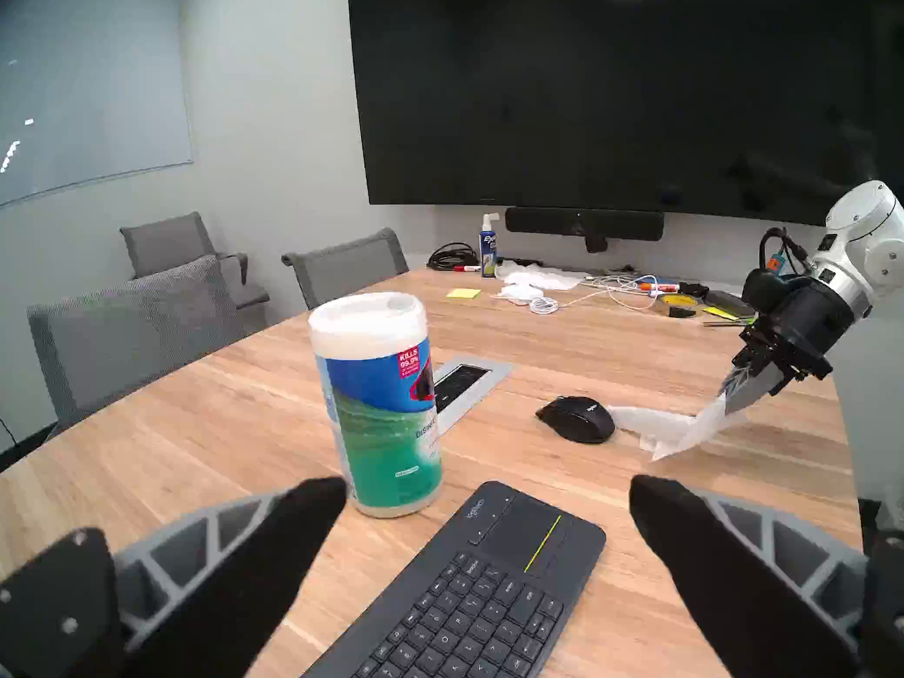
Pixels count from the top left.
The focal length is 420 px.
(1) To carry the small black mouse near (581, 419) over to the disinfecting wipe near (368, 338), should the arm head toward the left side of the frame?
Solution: yes
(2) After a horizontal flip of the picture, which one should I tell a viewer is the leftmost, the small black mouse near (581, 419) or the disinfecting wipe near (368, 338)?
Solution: the small black mouse
